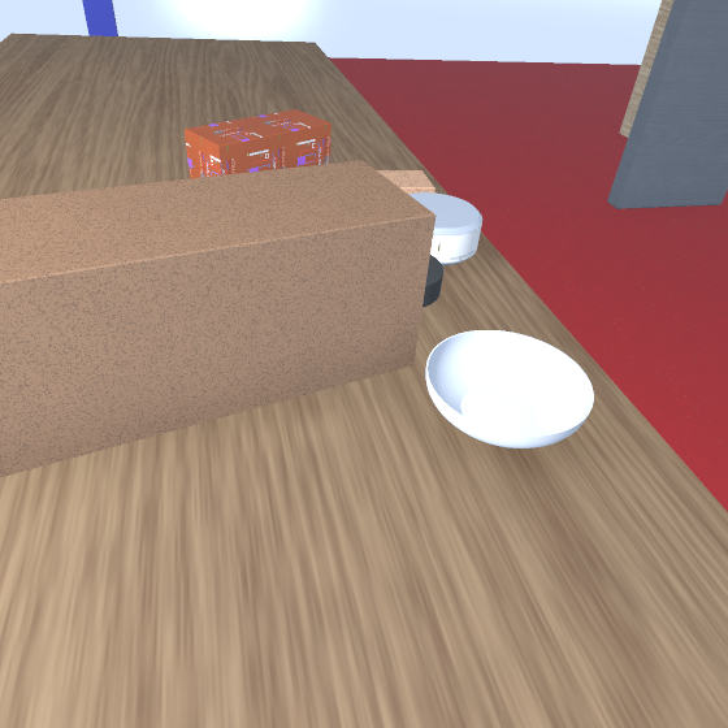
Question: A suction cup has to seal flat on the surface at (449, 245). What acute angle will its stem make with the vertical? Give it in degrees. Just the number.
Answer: 90

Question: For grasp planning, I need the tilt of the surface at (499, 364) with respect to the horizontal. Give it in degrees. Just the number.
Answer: 38

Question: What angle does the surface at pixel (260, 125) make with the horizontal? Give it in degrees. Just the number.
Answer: 0

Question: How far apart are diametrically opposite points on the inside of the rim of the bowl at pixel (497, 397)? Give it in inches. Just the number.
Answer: 3.7

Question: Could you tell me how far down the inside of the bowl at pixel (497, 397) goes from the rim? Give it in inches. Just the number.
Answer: 1.1

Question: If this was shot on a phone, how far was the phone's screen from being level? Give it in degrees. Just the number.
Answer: 52

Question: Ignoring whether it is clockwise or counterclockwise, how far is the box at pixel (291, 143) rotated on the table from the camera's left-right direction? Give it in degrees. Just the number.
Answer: 44

